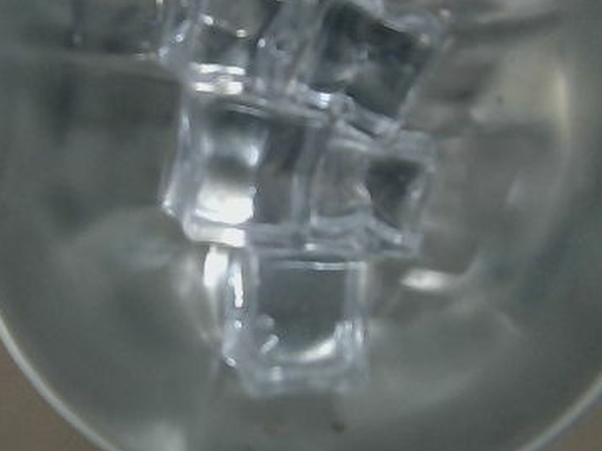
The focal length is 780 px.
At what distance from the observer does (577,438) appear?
1.149 feet

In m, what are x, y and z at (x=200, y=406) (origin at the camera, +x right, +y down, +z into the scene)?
(-0.019, 0.033, 0.142)

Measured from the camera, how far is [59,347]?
0.146m

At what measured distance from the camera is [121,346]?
15.2cm

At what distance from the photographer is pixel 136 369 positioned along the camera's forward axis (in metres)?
0.148

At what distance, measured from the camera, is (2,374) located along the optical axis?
0.316 metres

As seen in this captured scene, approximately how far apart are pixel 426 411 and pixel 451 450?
1.1 cm

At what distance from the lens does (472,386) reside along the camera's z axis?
150 mm

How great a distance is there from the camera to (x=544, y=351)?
157mm

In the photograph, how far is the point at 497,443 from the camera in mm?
136

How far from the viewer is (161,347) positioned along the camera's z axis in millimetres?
154

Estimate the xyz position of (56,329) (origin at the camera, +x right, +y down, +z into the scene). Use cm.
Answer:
(-4.8, 2.0, 14.9)

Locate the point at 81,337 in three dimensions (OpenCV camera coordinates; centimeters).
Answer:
(-4.3, 2.2, 15.0)
